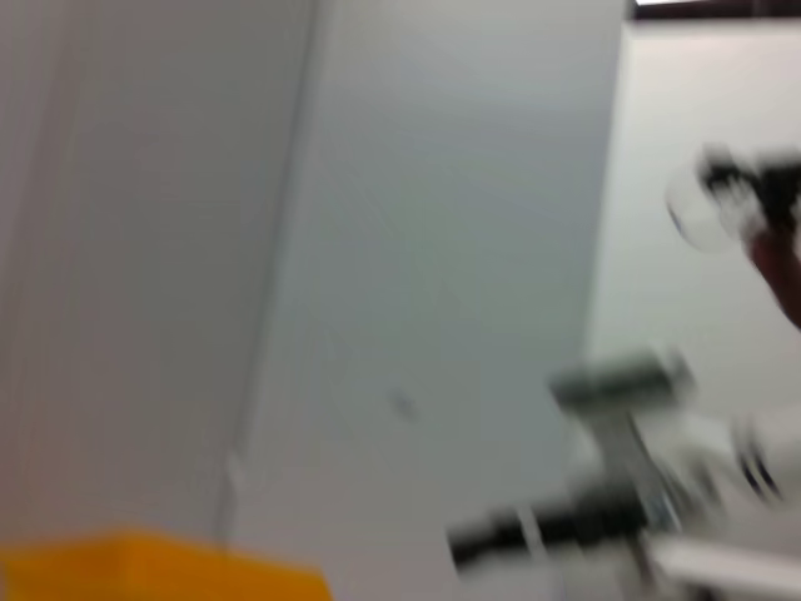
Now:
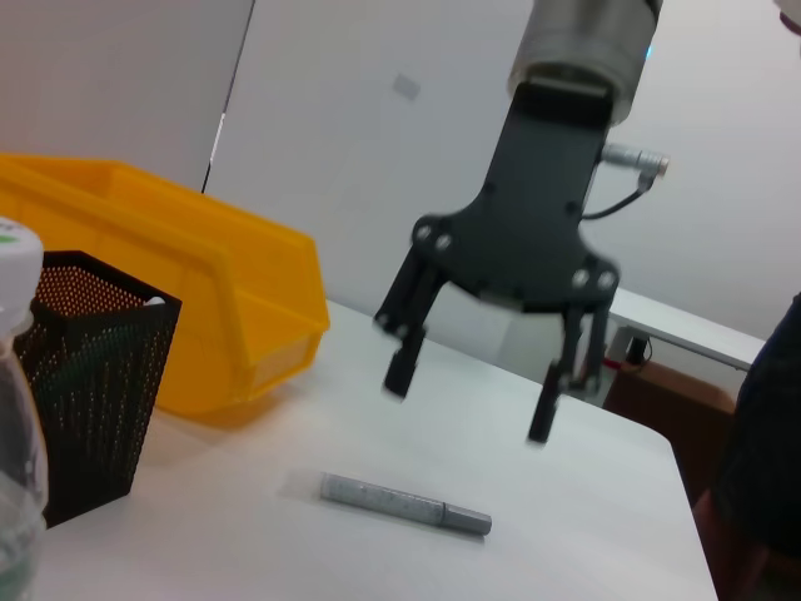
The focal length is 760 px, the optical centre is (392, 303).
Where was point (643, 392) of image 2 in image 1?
out of view
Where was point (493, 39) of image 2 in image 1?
[479, 355]
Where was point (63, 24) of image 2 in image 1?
[86, 430]
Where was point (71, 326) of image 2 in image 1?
out of view
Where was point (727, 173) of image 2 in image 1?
[760, 416]
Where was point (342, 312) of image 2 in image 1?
out of view
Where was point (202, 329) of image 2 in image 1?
out of view
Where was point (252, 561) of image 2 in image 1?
out of view
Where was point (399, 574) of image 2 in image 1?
out of view
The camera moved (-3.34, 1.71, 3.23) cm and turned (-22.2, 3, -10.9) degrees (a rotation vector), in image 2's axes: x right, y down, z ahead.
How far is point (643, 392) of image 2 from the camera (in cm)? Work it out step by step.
Match in image 1: out of view, so can't triangulate
Estimated depth: about 232.4 cm
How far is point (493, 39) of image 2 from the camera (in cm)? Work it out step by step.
Match in image 1: (479, 355)
Lens distortion: small
With the camera's turn undone = (479, 355) rotated by (22.2, -3, 10.9) degrees = (459, 67)
Shift in x = 459 - 493 = -34 px
Pixels from centre = 459 - 392 = 67 px
Depth = (focal length * move right - pixels from centre * move ahead) / shift = (760 * (-3.34) - 67 * 3.23) / (-34) = (-2538.4 - 216.41) / (-34) = -2754.81 / (-34) = 81.0 cm
